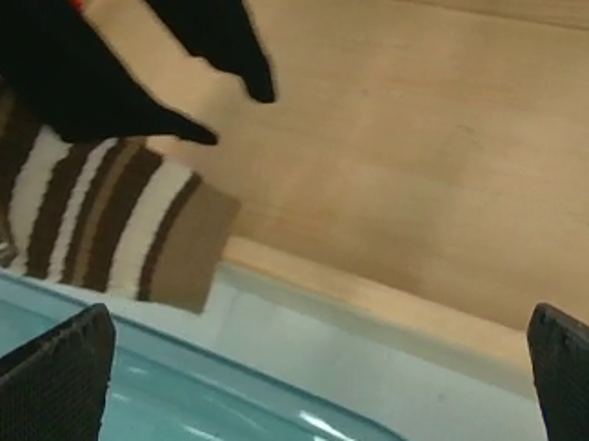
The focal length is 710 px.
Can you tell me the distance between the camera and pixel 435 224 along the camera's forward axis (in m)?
0.39

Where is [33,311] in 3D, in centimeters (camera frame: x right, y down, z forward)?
(-12.8, 4.5, 35.5)

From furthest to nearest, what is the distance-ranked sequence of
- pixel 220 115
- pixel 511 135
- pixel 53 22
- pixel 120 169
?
pixel 220 115 > pixel 511 135 > pixel 120 169 > pixel 53 22

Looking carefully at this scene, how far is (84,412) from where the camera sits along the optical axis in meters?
0.13

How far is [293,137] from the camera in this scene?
1.469 feet

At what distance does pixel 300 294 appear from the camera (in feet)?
1.25

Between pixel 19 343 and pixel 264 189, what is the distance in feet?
0.55

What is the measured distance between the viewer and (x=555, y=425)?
5.11 inches

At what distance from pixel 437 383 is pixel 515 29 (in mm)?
224

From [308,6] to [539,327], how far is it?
396 mm

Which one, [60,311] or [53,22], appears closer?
[53,22]

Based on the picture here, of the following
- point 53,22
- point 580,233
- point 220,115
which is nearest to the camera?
point 53,22

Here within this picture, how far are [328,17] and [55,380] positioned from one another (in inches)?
15.99

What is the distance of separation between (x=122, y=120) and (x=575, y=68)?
10.70 inches

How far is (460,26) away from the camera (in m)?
0.45

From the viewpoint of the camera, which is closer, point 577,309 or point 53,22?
point 53,22

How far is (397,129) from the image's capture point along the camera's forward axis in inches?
16.80

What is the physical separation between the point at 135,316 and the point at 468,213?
20.4 cm

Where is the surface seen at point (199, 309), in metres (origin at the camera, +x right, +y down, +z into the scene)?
(-0.047, 0.045, 0.359)

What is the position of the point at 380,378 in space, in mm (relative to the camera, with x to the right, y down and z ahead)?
(45, 82, 366)

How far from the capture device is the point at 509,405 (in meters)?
0.34

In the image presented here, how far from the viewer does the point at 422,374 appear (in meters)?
0.36
